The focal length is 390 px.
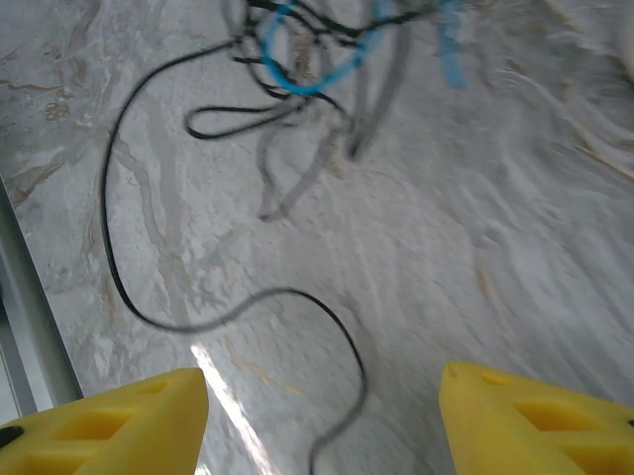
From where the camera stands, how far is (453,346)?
0.518 feet

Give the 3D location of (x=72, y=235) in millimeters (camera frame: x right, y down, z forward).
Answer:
(-143, -2, 224)

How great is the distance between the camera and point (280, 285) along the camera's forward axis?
184mm

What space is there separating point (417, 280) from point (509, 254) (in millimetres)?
41

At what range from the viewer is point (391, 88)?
21.0 centimetres

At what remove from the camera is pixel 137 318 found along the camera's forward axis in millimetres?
195

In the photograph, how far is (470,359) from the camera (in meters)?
0.15

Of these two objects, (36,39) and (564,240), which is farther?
(36,39)

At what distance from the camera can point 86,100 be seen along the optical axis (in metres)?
0.26

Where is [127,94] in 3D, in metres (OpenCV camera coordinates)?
(-0.127, -0.096, 0.256)

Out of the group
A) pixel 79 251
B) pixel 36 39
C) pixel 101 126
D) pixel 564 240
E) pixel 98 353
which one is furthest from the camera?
pixel 36 39

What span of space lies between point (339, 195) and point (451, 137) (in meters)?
0.06

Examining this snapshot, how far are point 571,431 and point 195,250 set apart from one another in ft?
0.58

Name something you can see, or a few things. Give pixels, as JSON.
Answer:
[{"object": "black cable", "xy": [112, 258]}]

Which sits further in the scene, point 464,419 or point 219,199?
point 219,199

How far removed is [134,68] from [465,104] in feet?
0.71

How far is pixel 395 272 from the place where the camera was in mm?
174

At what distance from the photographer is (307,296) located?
179mm
